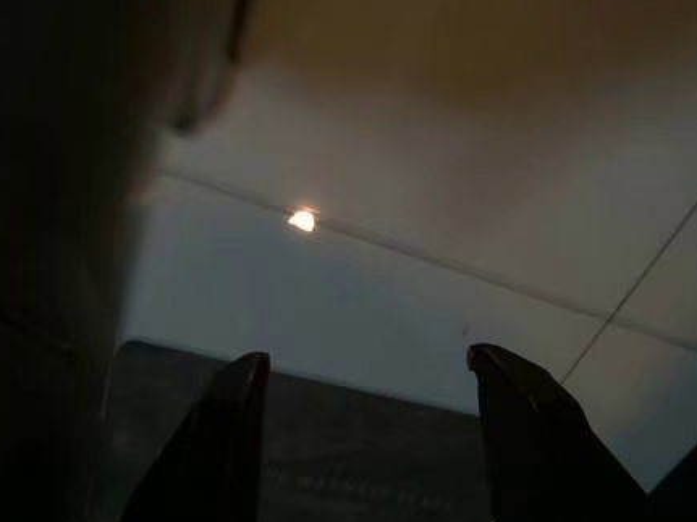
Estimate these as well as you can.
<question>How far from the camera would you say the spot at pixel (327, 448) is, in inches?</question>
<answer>30.9in</answer>
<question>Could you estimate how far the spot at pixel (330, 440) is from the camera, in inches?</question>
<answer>30.6in</answer>
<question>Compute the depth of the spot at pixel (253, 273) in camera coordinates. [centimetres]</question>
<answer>65.8cm</answer>
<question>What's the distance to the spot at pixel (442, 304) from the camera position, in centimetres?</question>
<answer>69.0cm</answer>
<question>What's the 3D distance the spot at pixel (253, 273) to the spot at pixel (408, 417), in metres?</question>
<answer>0.262m</answer>
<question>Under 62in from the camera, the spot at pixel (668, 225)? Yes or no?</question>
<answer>yes</answer>
